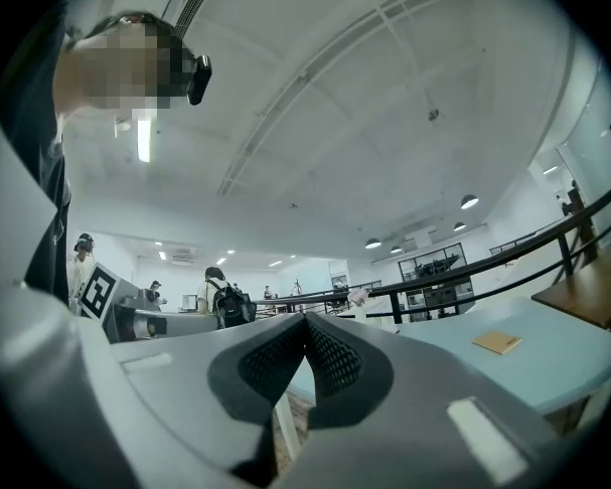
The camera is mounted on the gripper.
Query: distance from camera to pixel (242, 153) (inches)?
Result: 97.2 in
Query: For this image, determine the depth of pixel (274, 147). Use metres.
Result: 2.729 m
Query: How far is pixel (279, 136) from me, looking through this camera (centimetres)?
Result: 250.9 cm
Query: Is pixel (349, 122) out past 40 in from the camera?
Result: yes
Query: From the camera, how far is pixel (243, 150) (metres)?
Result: 2.411 m
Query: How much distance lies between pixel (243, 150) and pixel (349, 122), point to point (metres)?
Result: 2.046 m
